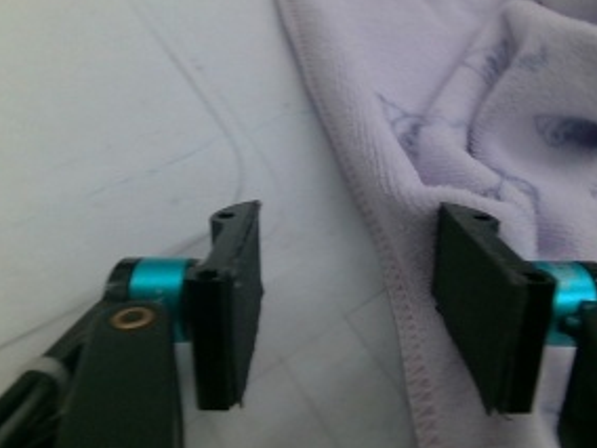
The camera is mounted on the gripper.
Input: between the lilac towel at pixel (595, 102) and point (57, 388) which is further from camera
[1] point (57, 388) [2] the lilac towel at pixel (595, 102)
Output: [2] the lilac towel at pixel (595, 102)
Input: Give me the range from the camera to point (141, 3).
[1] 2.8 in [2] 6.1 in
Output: [2] 6.1 in
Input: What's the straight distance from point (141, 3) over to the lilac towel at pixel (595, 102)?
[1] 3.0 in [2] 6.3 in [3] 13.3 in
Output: [2] 6.3 in
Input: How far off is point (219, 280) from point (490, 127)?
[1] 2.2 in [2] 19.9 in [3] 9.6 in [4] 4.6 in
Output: [4] 4.6 in
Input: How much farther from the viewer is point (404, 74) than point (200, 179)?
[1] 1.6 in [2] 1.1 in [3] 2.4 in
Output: [1] 1.6 in
